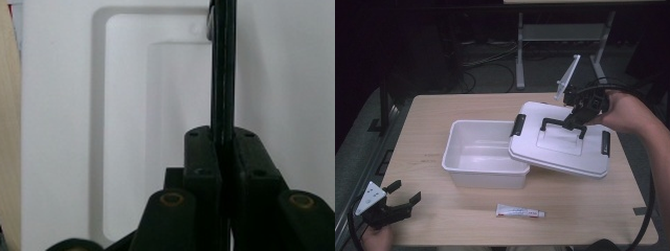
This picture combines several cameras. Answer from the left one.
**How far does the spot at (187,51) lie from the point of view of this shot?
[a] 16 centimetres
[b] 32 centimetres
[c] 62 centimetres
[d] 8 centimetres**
[a] 16 centimetres

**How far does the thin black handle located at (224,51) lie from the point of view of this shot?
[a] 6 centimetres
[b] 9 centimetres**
[b] 9 centimetres

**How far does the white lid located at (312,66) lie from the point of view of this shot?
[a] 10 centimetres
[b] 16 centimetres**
[b] 16 centimetres

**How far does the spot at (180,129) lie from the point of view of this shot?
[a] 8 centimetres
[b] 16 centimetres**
[b] 16 centimetres

